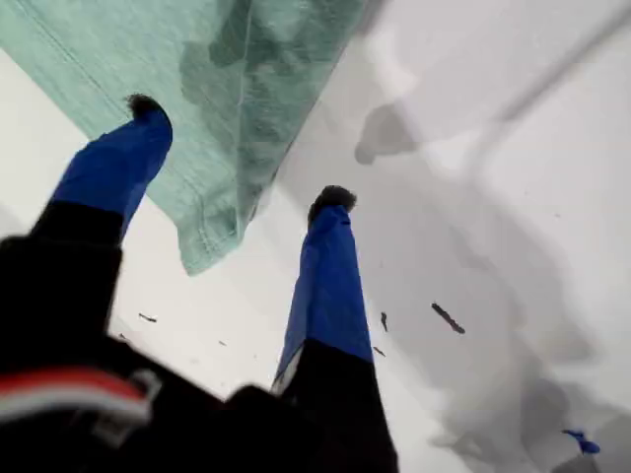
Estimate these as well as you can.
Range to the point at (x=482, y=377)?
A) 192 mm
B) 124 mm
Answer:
A) 192 mm
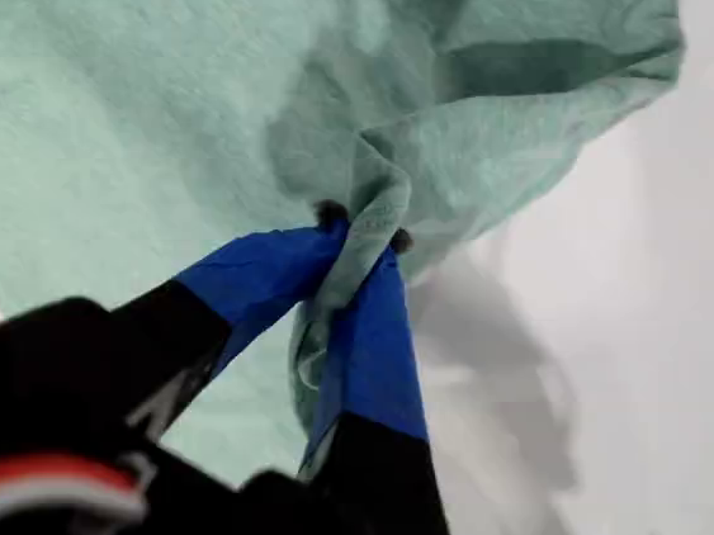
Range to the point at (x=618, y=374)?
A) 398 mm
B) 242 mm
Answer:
B) 242 mm
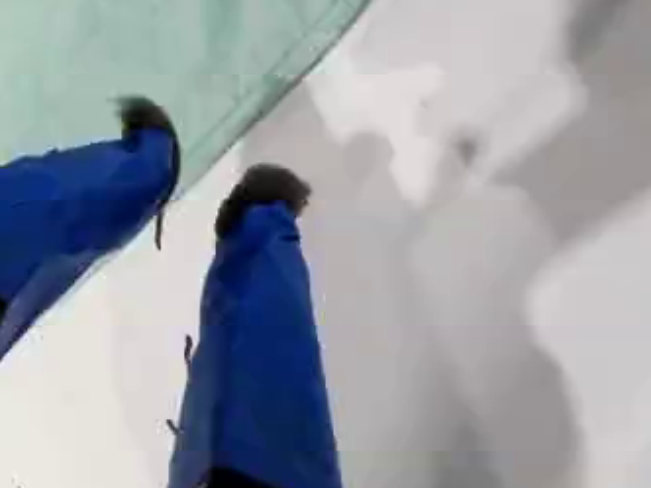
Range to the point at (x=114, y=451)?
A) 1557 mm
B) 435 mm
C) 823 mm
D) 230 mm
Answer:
D) 230 mm
